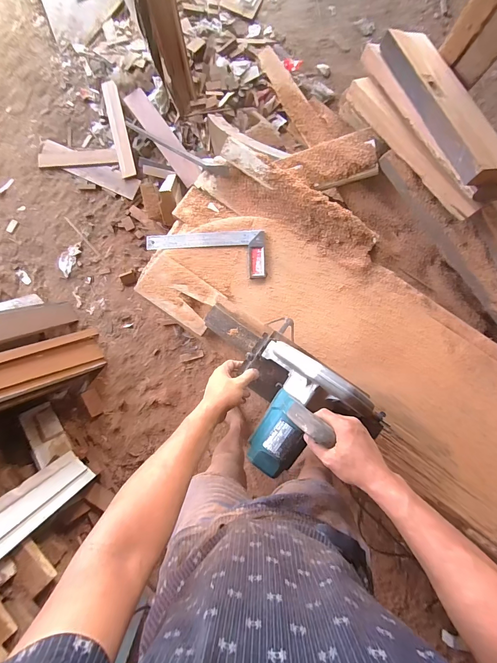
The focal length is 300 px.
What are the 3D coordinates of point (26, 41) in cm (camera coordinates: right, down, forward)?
(-102.4, -133.4, 139.4)

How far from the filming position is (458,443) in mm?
720

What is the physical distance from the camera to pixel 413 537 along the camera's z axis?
379mm

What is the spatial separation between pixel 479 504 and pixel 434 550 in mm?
479

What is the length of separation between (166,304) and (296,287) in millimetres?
323

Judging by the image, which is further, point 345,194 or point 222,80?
point 222,80

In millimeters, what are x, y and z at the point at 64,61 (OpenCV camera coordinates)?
(-848, -1244, 1393)

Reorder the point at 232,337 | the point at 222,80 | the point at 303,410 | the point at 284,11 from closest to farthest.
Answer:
the point at 303,410, the point at 232,337, the point at 222,80, the point at 284,11

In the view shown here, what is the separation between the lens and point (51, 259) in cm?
137.0

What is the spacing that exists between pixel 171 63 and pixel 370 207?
0.871 m

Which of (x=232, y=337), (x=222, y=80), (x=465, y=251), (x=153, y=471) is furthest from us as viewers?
(x=222, y=80)

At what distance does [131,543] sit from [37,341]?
1213mm

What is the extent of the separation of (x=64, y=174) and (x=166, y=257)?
1020 mm

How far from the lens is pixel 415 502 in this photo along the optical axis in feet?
1.290

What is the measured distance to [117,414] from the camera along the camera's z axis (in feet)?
4.409

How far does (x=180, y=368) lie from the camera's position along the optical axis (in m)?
1.377

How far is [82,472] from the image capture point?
4.005 feet

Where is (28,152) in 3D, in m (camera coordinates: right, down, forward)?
(-1.006, -0.819, 1.386)

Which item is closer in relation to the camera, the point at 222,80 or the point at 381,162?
the point at 381,162

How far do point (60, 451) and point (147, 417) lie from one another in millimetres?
392

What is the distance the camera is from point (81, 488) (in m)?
1.212

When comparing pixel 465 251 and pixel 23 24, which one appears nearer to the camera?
pixel 465 251

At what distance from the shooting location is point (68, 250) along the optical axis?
4.489 feet
